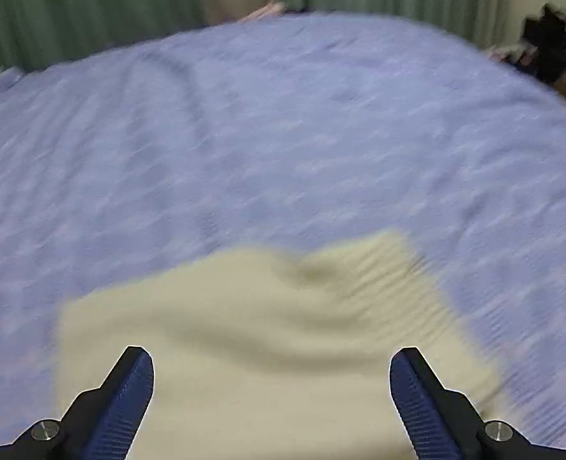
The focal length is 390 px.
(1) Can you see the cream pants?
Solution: yes
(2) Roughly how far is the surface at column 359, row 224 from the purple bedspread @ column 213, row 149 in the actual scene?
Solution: Close to 238 mm.
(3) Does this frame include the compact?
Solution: no
